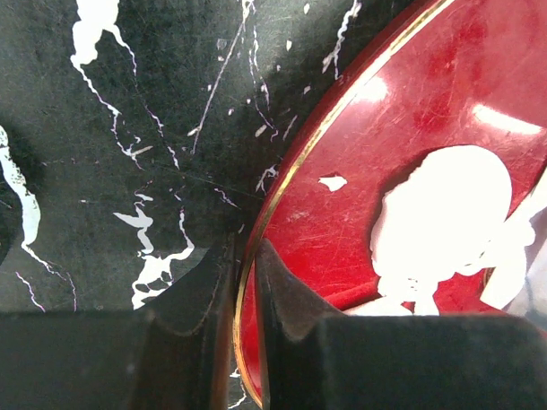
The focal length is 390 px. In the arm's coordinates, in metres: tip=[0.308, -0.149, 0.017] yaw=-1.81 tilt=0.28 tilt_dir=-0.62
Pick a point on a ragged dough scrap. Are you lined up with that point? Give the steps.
Ragged dough scrap: at (445, 208)
Spot straight below the gripper: (242, 239)
Error right in the image ≈ 0.077 m
Error up in the image ≈ 0.014 m
Image right, in the arm's axes = (cos(yaw), sin(yaw)) = (cos(-1.81), sin(-1.81)) = (-0.237, -0.972)
Image up, in the arm's axes = (-sin(yaw), cos(yaw)) = (0.972, -0.237)
Move = error right × image right + error up × image up = 0.077 × (-0.237, -0.972) + 0.014 × (0.972, -0.237) = (-0.005, -0.078) m
Target = tip + move = (0.308, -0.149) + (-0.005, -0.078) = (0.303, -0.227) m
Distance to move = √((-0.005)² + (-0.078)²) = 0.078 m
Lined up (within 0.02 m)? 0.078 ≥ 0.02, so no
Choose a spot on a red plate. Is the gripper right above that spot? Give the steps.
Red plate: at (503, 56)
Spot straight below the gripper: (242, 239)
Error right in the image ≈ 0.080 m
Error up in the image ≈ 0.070 m
Image right, in the arm's axes = (cos(yaw), sin(yaw)) = (cos(-1.81), sin(-1.81)) = (-0.237, -0.972)
Image up, in the arm's axes = (-sin(yaw), cos(yaw)) = (0.972, -0.237)
Move = error right × image right + error up × image up = 0.080 × (-0.237, -0.972) + 0.070 × (0.972, -0.237) = (0.049, -0.094) m
Target = tip + move = (0.308, -0.149) + (0.049, -0.094) = (0.357, -0.243) m
Distance to move = √(0.049² + (-0.094)²) = 0.106 m
Lined up (within 0.02 m)? 0.106 ≥ 0.02, so no
